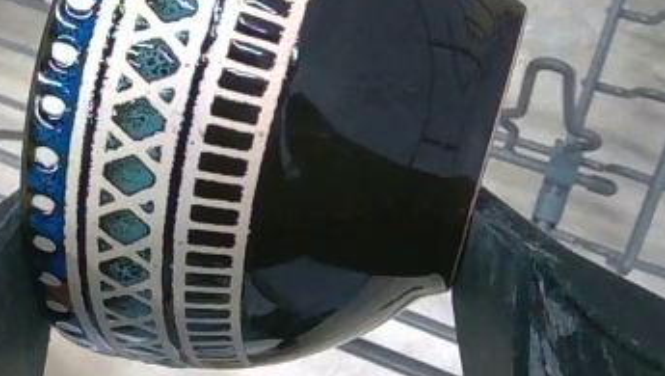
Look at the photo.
> how far between pixel (336, 87) and the blue-patterned bowl seen at (251, 53)
1.3 cm
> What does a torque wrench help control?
How tightly a bolt is turned
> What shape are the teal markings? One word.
Diamonds
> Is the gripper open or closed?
Open, around the bowl
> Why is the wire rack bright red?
The wire rack is actually grey, not red.
